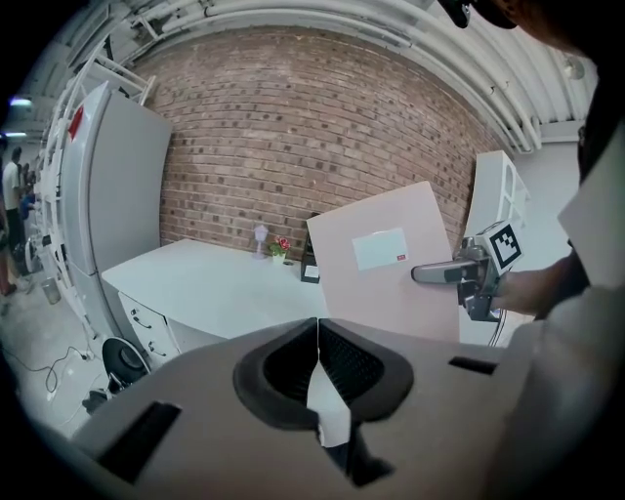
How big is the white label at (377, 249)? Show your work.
Physical size ~ 9.0 cm
Edges: (354, 254), (406, 243)
Size in pixels = sqrt((406 - 354)**2 + (254 - 243)**2) = 53 px
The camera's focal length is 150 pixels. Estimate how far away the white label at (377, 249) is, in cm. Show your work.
Distance = focal length * physical size / size in pixels = 150 * 9.0 / 53 = 25.5 cm
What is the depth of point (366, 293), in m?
0.245
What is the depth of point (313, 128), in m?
0.704
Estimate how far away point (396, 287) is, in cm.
22.5
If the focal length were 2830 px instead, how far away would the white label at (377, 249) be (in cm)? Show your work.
Distance = focal length * physical size / size in pixels = 2830 * 9.0 / 53 = 480.6 cm
